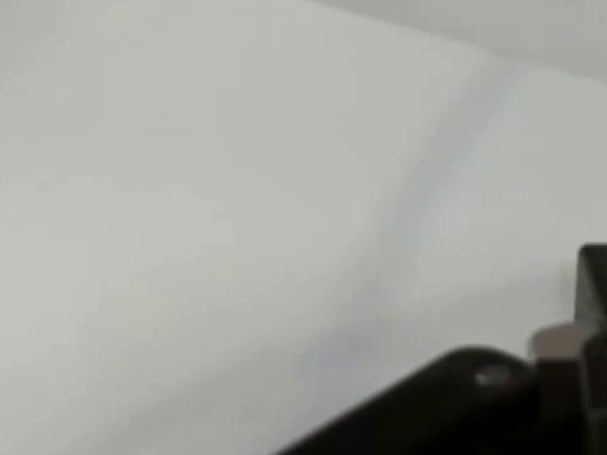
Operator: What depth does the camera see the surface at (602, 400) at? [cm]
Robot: About 10.9 cm.
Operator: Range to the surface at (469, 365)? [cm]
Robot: It's roughly 11.9 cm from the lens.
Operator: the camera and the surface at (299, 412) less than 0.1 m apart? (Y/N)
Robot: N
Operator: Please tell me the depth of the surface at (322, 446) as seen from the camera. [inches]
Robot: About 4.2 in from the camera.
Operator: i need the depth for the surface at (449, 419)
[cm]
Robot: 10.9 cm or so.
